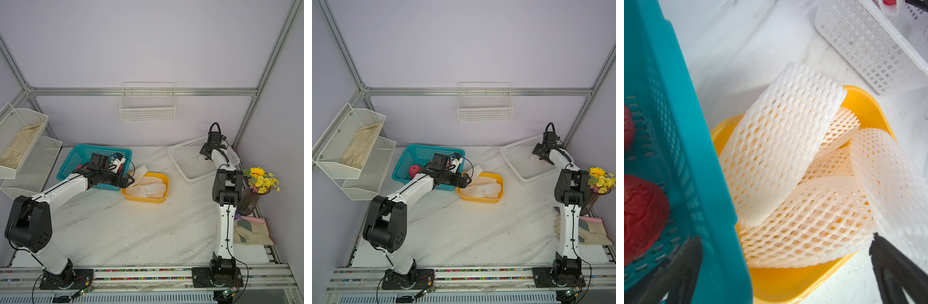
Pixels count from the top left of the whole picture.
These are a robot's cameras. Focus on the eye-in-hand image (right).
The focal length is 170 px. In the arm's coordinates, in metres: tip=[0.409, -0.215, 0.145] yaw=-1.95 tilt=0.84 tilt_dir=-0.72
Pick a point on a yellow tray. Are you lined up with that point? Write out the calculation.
Yellow tray: at (813, 281)
Spot straight below the gripper: (762, 231)
Gap right in the picture ~ 0.045 m
Gap up in the picture ~ -0.040 m
Picture right, in the arm's axes = (cos(yaw), sin(yaw)) = (cos(-1.95), sin(-1.95)) = (-0.370, -0.929)
Picture up, in the arm's axes = (-sin(yaw), cos(yaw)) = (0.929, -0.370)
Move = gap right * picture right + gap up * picture up = 0.045 * (-0.370, -0.929) + (-0.040) * (0.929, -0.370) = (-0.054, -0.027) m
Target = tip + move = (0.409, -0.215) + (-0.054, -0.027) = (0.355, -0.242) m
Distance to move = sqrt((-0.054)**2 + (-0.027)**2) = 0.060 m
Lined up (within 0.02 m)? 0.060 >= 0.02, so no
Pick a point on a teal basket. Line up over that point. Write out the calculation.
Teal basket: at (687, 131)
Spot straight below the gripper: (762, 231)
Gap right in the picture ~ -0.062 m
Gap up in the picture ~ 0.062 m
Picture right, in the arm's axes = (cos(yaw), sin(yaw)) = (cos(-1.95), sin(-1.95)) = (-0.370, -0.929)
Picture up, in the arm's axes = (-sin(yaw), cos(yaw)) = (0.929, -0.370)
Move = gap right * picture right + gap up * picture up = -0.062 * (-0.370, -0.929) + 0.062 * (0.929, -0.370) = (0.081, 0.035) m
Target = tip + move = (0.409, -0.215) + (0.081, 0.035) = (0.490, -0.180) m
Distance to move = sqrt(0.081**2 + 0.035**2) = 0.088 m
Lined up to begin with (within 0.02 m)? 0.088 >= 0.02, so no
